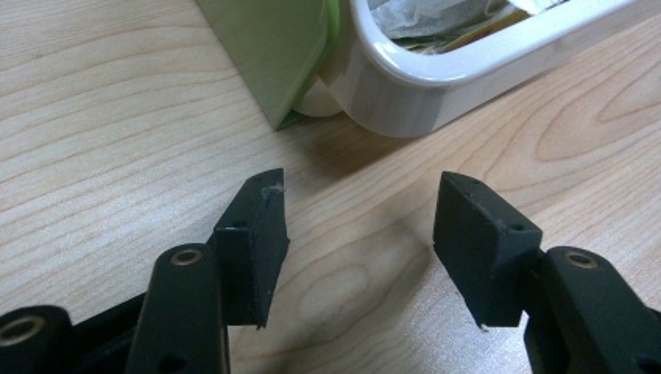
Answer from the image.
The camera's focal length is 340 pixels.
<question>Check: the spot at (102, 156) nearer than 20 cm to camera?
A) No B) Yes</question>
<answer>B</answer>
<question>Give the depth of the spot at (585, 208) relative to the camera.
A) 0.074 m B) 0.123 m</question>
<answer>B</answer>
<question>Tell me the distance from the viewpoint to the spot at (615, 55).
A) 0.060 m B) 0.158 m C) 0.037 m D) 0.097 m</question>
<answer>B</answer>
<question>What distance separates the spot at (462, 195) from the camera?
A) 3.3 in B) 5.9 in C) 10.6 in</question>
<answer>A</answer>
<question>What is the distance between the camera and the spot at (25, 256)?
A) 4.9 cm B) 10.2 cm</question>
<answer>B</answer>
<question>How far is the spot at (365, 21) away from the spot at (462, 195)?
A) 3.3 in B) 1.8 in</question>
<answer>B</answer>
